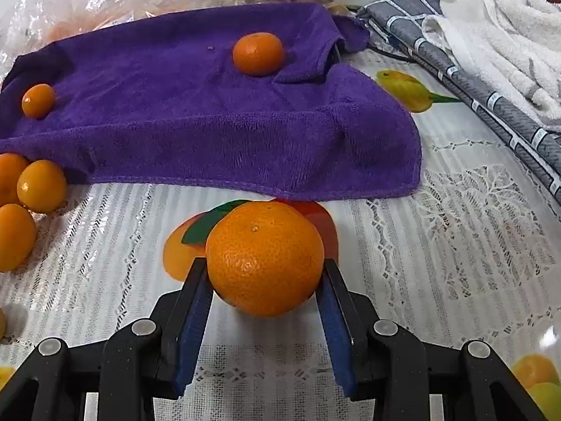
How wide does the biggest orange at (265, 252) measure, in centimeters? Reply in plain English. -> The width across the biggest orange at (265, 252) works out to 3.9 cm.
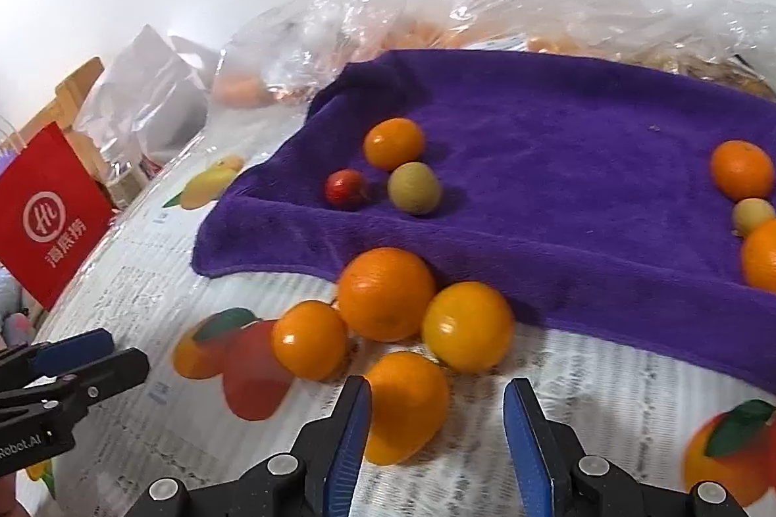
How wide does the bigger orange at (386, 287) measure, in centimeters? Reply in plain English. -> The width across the bigger orange at (386, 287) works out to 3.5 cm.
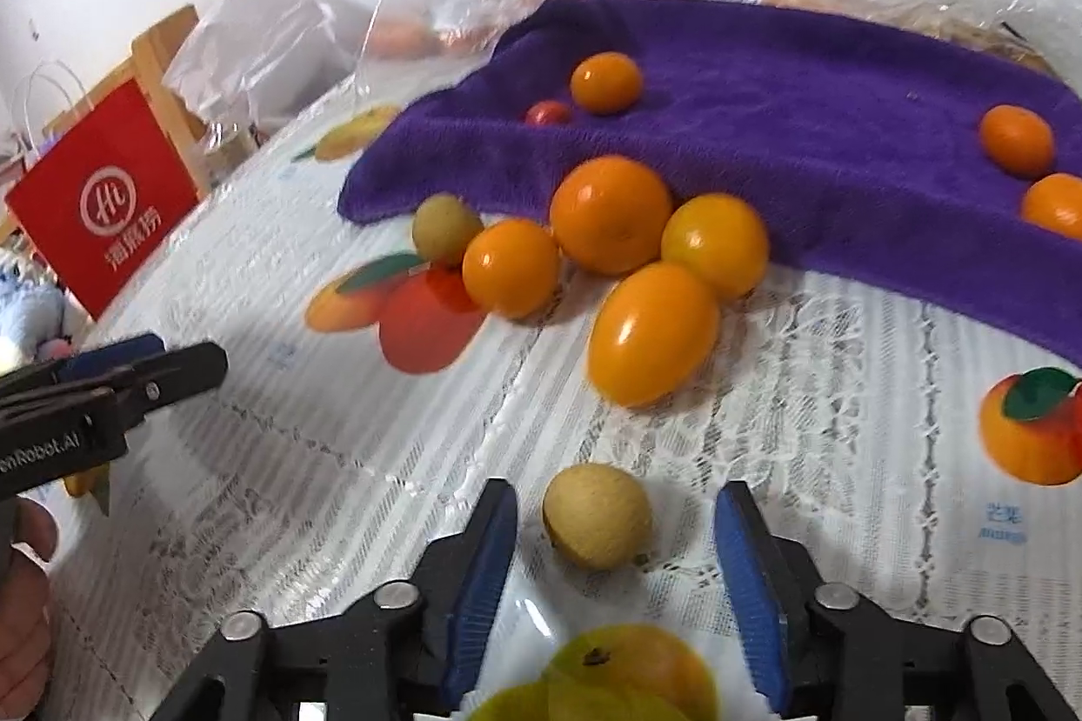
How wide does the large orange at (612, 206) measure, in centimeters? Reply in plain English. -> The width across the large orange at (612, 206) works out to 3.7 cm.
